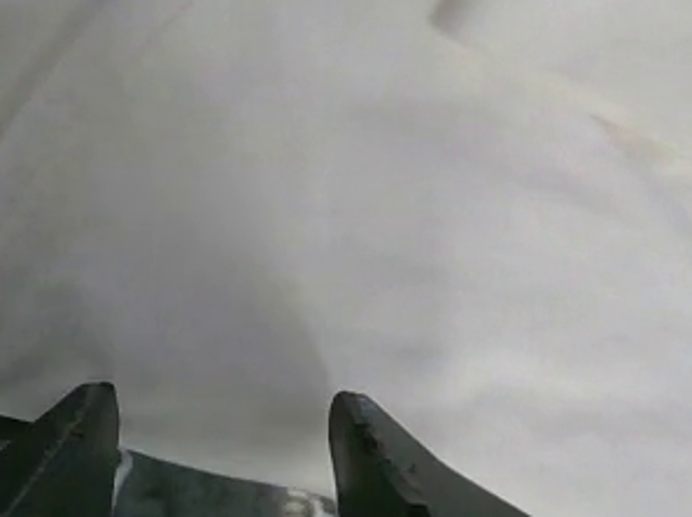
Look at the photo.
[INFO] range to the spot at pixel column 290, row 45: 14.5 cm.
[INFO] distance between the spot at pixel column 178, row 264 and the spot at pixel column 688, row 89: 10.5 cm.
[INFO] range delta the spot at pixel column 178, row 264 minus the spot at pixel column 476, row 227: -2.3 cm.
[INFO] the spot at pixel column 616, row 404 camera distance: 19.6 cm.
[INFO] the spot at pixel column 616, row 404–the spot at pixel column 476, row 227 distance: 5.5 cm.
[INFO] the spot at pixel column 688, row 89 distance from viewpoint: 18.3 cm.
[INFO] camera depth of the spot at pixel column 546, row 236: 17.7 cm.
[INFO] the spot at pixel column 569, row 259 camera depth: 18.1 cm.
